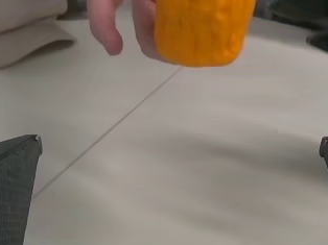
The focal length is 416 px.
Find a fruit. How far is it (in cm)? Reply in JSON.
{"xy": [205, 11], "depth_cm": 22.2}
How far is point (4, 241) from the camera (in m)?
0.079
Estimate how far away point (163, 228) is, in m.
0.304
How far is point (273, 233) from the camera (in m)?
0.300
